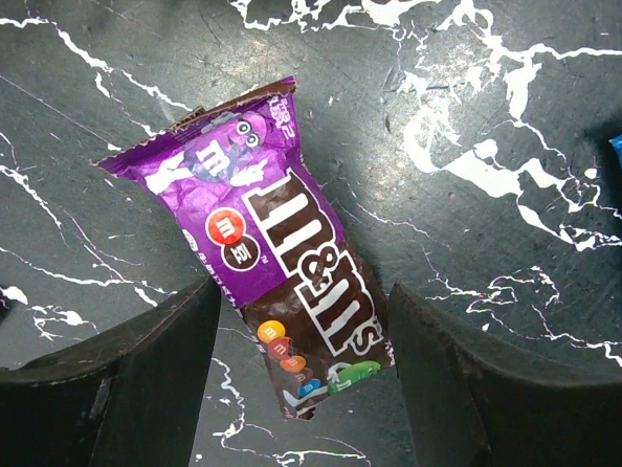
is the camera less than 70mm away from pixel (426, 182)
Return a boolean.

False

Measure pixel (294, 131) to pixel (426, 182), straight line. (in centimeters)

I'd say 5.7cm.

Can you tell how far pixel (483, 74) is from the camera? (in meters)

It's about 0.143m away.

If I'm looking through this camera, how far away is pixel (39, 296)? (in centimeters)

Depth: 15.2cm.

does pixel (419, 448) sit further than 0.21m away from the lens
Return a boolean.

False

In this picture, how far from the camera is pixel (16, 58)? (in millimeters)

It's 130mm away.

